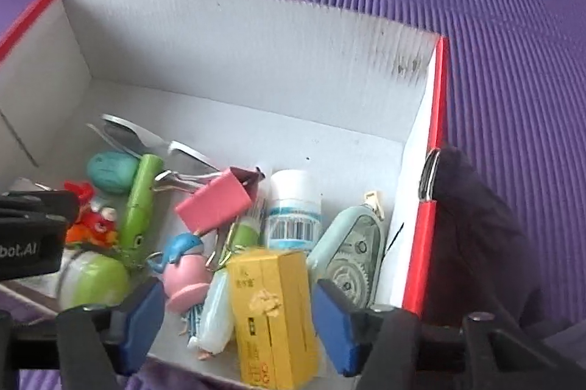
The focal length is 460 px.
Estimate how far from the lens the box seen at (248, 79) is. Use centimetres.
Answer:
approximately 32.9 centimetres
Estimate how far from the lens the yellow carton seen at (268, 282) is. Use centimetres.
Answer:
approximately 21.8 centimetres
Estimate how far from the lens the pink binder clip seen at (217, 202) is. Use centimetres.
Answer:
approximately 26.8 centimetres
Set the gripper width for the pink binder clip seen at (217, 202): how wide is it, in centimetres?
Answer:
approximately 2.6 centimetres
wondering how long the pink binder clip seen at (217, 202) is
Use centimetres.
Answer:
approximately 5.7 centimetres
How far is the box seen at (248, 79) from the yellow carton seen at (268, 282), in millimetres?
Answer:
approximately 167 millimetres
